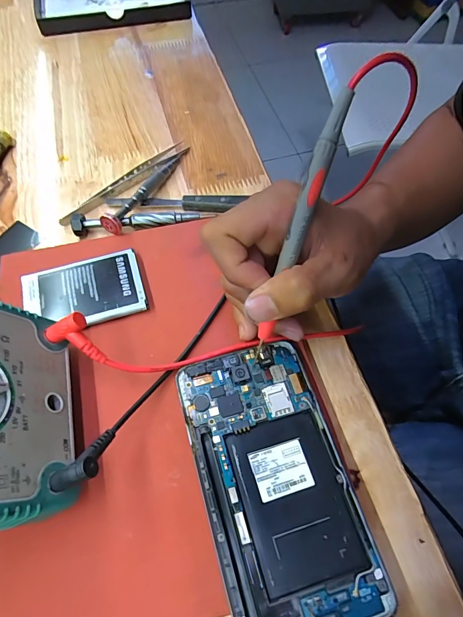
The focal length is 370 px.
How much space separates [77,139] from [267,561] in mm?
367

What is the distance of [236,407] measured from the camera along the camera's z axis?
8.55 inches

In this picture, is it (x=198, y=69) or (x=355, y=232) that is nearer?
(x=355, y=232)

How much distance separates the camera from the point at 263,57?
1827 mm

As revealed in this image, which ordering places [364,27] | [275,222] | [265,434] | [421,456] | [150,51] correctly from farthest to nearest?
[364,27], [150,51], [421,456], [265,434], [275,222]

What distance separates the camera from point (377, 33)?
2102 millimetres

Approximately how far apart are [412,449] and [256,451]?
22.2 centimetres

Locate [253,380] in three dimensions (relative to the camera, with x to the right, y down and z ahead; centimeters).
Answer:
(1.3, 4.4, 22.5)

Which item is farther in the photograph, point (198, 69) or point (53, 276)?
point (198, 69)

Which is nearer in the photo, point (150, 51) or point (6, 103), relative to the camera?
point (6, 103)

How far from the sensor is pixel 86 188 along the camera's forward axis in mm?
322

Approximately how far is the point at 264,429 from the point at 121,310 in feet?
0.393

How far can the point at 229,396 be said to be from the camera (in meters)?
0.220

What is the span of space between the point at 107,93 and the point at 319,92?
1.560 metres

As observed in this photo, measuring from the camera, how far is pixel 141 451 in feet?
0.687

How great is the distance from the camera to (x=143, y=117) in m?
0.368

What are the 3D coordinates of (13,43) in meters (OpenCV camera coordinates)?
(-0.248, -0.300, 0.434)

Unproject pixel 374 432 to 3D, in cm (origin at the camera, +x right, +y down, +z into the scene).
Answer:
(8.7, 7.6, 22.4)

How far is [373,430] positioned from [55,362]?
19.1cm

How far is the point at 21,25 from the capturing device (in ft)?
1.479

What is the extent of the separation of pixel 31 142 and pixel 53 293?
0.597 feet

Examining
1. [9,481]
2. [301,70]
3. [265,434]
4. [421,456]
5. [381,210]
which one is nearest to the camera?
[9,481]

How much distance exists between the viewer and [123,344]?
0.798 ft
